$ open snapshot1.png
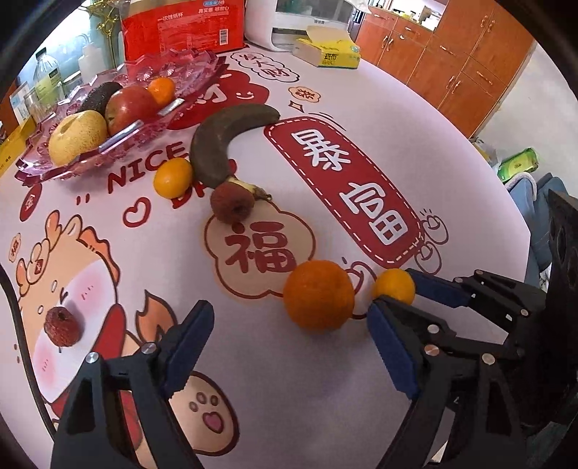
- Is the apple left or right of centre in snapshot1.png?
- left
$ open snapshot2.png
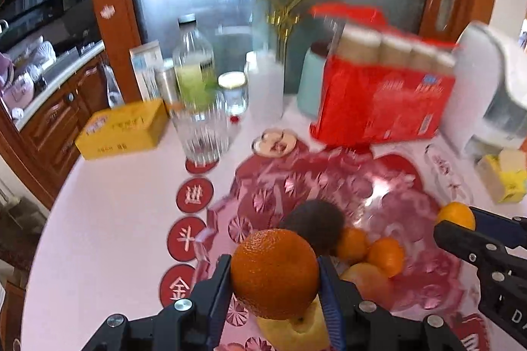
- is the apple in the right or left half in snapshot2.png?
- right
